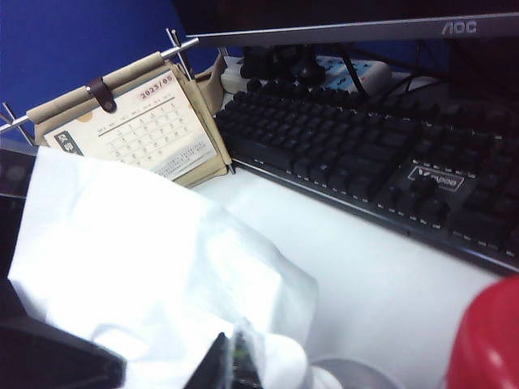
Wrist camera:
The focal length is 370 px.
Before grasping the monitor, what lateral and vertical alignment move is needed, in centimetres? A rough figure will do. 5 left, then 3 up
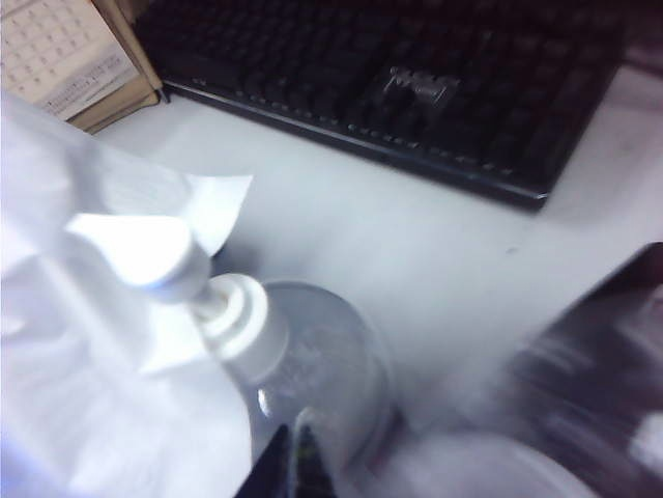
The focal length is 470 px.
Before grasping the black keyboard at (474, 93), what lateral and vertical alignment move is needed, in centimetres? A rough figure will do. 9 right, then 1 up
